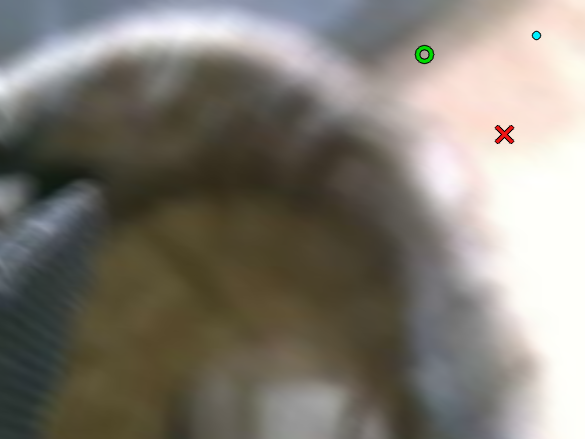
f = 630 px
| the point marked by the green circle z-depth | 35.6 in. |
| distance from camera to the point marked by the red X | 31.2 in. |
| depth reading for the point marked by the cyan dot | 35.8 in. |
